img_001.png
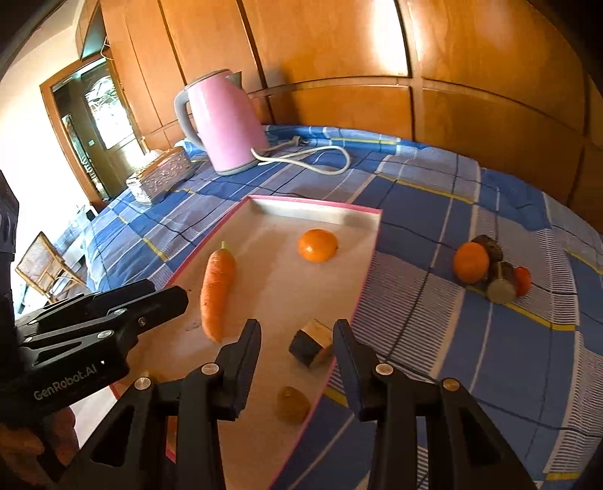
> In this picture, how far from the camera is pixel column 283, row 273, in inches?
~9.4 in.
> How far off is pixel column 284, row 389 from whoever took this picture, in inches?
~5.6 in.
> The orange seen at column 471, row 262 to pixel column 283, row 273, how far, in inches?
~7.5 in.
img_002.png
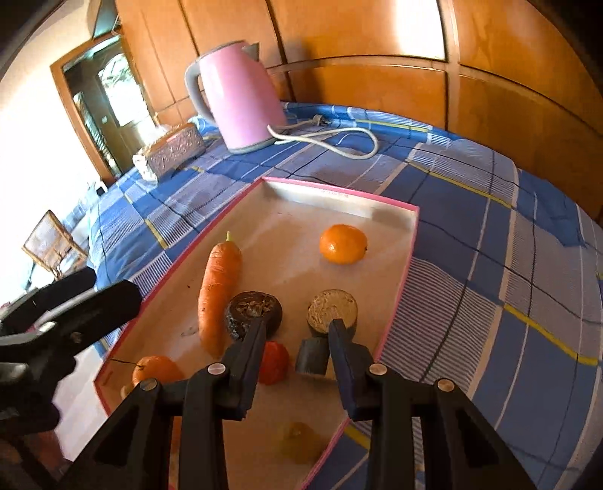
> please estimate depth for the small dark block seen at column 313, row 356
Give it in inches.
~5.1 in.
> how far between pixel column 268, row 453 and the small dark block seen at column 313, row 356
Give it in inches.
~3.0 in.
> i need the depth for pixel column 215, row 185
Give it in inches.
~14.0 in.
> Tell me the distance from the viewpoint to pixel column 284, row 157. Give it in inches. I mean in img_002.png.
~14.2 in.
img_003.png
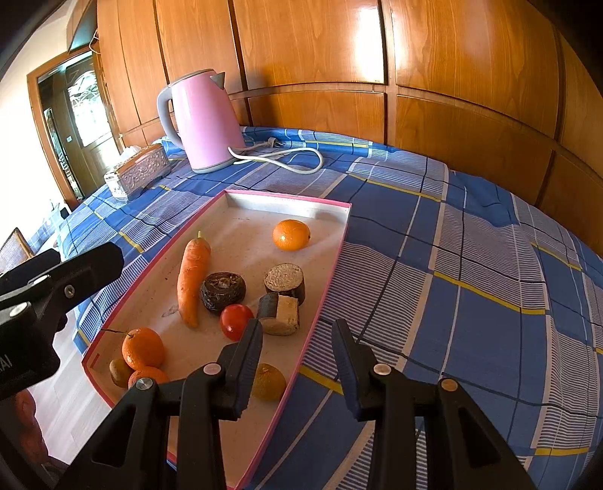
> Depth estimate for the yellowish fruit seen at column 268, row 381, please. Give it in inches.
~5.5 in.
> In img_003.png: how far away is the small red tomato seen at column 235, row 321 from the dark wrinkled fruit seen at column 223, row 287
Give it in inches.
~1.5 in.
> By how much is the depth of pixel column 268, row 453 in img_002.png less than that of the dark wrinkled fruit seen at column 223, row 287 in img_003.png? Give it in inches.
3.3 in.
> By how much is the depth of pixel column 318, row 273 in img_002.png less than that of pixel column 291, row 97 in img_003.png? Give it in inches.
10.1 in.
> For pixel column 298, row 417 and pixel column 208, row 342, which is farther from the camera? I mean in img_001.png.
Pixel column 208, row 342.
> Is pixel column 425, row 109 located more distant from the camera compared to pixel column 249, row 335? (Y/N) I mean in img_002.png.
Y.
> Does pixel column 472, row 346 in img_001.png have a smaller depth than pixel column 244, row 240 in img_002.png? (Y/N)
Y.
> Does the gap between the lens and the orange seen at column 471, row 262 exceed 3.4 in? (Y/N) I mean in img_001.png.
Y.
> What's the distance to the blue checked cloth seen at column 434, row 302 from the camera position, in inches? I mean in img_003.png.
~7.6 in.
